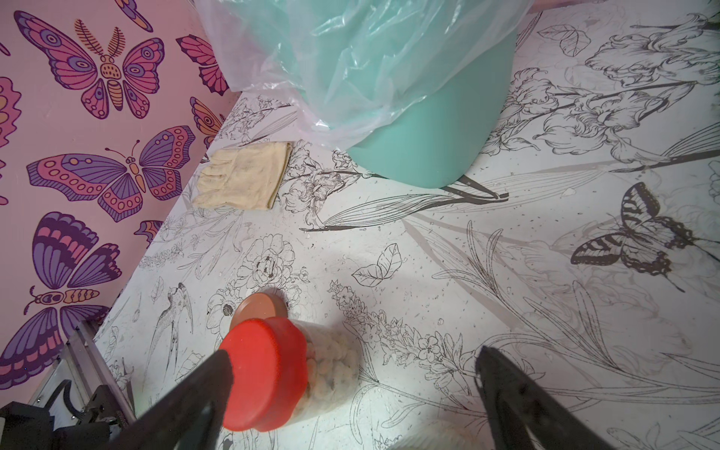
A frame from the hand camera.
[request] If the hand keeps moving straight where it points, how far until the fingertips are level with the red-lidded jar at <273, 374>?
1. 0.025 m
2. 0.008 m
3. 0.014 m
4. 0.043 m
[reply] 4.
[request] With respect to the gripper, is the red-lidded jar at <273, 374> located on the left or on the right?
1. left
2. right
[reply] 1.
